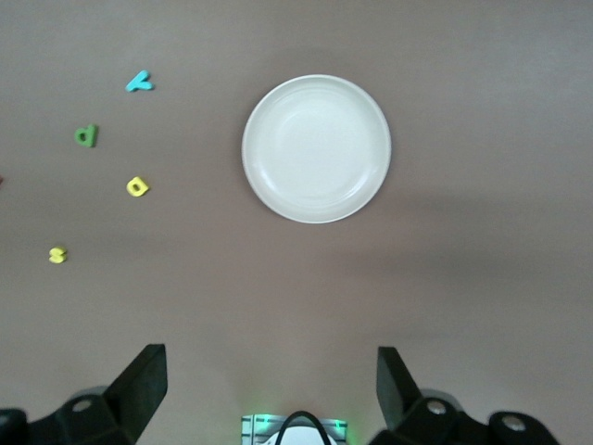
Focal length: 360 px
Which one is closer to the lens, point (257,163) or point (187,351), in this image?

point (257,163)

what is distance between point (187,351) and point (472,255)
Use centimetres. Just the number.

49

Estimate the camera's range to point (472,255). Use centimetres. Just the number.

55

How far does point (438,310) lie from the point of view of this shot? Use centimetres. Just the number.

58

